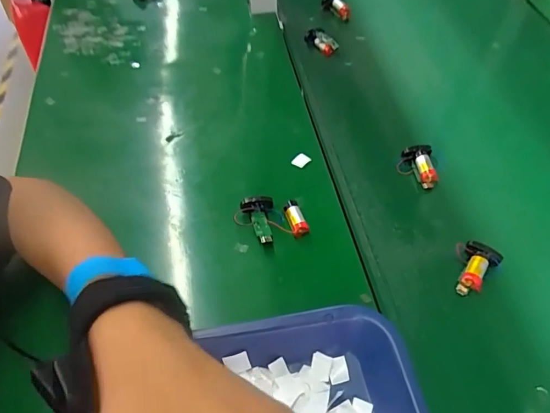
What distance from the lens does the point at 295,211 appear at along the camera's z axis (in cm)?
43.0

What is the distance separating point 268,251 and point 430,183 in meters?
0.198

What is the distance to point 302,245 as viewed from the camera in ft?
1.365

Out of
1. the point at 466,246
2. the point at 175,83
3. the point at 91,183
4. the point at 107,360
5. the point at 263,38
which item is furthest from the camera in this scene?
the point at 263,38

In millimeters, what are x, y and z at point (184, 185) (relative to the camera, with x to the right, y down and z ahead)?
(-99, -22, 463)

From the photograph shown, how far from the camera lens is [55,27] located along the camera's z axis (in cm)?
62.4

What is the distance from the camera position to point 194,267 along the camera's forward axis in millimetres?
406

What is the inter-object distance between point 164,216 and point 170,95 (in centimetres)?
19.0

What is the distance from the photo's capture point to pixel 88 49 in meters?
0.604

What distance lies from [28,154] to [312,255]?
1.119 feet

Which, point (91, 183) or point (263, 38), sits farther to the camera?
point (263, 38)

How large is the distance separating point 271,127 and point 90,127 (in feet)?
0.720

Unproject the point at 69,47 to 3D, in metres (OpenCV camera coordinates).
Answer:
(-0.287, -0.222, 0.602)

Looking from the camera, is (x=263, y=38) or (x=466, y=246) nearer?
(x=466, y=246)

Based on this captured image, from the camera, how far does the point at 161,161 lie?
0.482 meters

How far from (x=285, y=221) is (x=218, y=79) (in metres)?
0.249

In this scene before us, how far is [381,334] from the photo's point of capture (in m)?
0.339

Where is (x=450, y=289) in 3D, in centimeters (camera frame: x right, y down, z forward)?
(16.4, 7.8, 39.7)

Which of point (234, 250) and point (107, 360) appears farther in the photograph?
point (234, 250)

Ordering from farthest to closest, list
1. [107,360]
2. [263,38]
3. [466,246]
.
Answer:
[263,38] → [466,246] → [107,360]

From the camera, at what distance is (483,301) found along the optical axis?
0.394 m

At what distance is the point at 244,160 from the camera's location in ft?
1.634

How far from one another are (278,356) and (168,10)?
55.5cm
